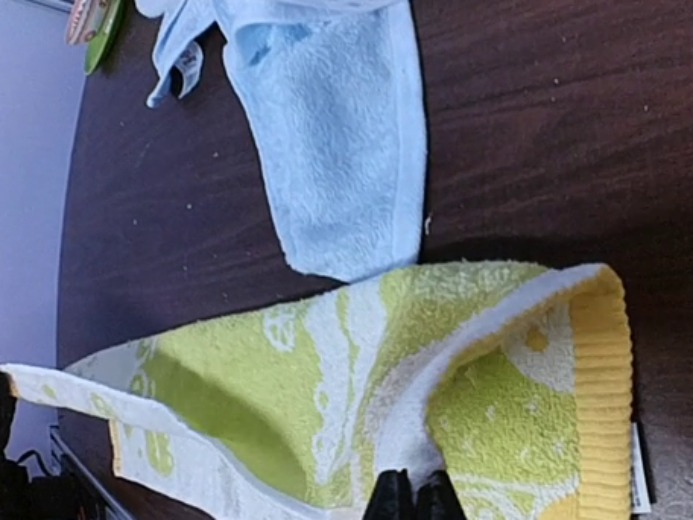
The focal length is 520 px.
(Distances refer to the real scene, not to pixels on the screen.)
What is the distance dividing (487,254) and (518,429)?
0.064 metres

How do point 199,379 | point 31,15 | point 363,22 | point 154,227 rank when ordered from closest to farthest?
point 363,22 < point 199,379 < point 154,227 < point 31,15

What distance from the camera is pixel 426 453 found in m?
0.106

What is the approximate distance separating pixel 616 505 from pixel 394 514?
0.332 feet

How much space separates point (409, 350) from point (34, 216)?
783 mm

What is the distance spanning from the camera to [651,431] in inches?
5.23

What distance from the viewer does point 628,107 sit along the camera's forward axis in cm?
14.5

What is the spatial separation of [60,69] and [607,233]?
3.023 ft

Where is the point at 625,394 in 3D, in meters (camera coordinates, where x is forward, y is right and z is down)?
(0.137, 0.083, 0.043)

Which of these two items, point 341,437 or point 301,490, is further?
point 301,490

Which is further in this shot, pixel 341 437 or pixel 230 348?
pixel 230 348

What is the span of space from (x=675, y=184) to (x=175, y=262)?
1.109ft

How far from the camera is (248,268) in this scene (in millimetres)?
300

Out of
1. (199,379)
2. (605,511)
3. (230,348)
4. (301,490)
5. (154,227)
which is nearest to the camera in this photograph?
(605,511)

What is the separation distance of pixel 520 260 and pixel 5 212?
82.3cm

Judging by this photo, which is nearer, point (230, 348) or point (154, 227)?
point (230, 348)

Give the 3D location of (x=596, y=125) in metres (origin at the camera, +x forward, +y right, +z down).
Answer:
(0.153, 0.083, -0.044)

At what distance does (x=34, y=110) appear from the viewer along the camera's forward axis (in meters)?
0.745

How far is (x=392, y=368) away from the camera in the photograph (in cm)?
19.5

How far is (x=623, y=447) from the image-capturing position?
135mm

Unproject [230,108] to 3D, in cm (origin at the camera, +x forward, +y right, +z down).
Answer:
(34.0, -8.2, -10.3)

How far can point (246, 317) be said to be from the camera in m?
0.282

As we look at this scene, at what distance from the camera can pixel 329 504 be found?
23.4 cm
